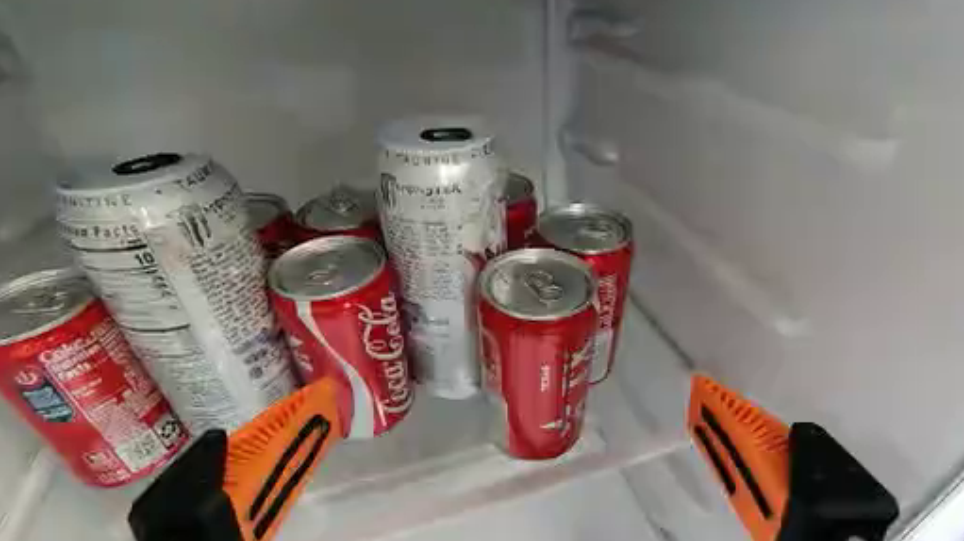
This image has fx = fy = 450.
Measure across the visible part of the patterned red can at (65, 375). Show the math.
Physical span ≈ 11.1 cm
Opposite edges: (6, 286), (135, 480)
Apparent span = √((135 - 6)² + (480 - 286)²) = 233 px
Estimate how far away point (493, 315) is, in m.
0.201
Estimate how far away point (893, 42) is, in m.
0.154
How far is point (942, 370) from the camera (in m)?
0.163
